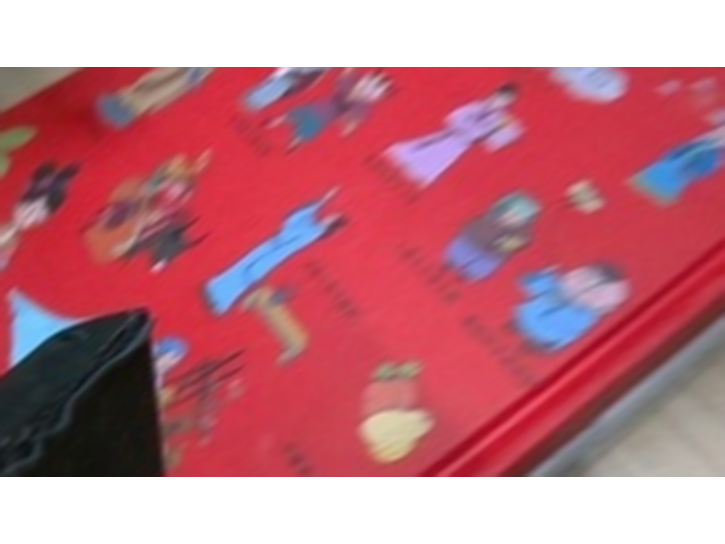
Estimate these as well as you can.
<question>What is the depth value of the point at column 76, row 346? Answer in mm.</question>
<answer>about 84 mm</answer>
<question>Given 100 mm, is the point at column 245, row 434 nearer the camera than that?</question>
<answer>no</answer>
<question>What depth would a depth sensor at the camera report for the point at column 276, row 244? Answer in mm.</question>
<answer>about 170 mm</answer>
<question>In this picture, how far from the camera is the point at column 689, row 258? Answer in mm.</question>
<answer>about 145 mm</answer>
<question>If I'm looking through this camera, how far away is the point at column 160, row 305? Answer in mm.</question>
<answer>about 166 mm</answer>
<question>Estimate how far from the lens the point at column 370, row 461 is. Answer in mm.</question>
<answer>about 135 mm</answer>
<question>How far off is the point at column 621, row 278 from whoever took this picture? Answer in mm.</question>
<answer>about 146 mm</answer>
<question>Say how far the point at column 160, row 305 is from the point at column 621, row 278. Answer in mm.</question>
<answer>about 100 mm</answer>
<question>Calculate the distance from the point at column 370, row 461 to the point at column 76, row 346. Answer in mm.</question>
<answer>about 67 mm</answer>
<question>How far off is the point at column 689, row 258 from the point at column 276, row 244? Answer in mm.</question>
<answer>about 89 mm</answer>
